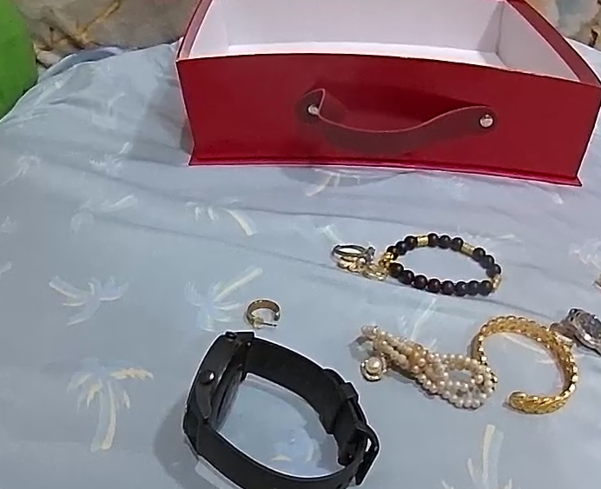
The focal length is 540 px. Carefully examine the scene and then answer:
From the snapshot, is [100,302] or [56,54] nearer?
[100,302]

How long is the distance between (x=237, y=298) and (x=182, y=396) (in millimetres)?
70

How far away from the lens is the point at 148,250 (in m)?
0.324

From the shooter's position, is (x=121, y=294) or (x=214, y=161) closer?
(x=121, y=294)

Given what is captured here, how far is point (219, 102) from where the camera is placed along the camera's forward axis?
385 millimetres

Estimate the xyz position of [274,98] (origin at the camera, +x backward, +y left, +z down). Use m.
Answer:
(-0.381, 0.016, -0.107)

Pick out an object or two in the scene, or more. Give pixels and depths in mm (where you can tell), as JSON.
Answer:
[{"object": "small gold ring", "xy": [261, 313]}, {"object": "black watch", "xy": [279, 431], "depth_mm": 221}, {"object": "pearl bracelet", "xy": [430, 369]}, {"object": "open red box", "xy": [382, 122], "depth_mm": 390}, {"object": "gold bangle", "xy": [534, 366]}, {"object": "dark bead bracelet", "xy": [436, 266]}]

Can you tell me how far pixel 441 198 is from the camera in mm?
376

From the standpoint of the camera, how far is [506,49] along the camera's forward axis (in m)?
0.553

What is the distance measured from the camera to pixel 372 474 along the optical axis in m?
0.205

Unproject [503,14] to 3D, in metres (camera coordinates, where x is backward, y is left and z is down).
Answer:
(-0.542, -0.237, -0.269)

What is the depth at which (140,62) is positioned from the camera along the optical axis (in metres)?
0.539

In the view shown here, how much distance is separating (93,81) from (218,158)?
204mm

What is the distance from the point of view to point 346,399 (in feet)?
0.685

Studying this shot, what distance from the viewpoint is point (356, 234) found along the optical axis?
33.8cm

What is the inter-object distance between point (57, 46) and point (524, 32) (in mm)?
560

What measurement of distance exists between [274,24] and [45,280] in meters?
0.404

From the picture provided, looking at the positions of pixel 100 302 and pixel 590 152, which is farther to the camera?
pixel 590 152
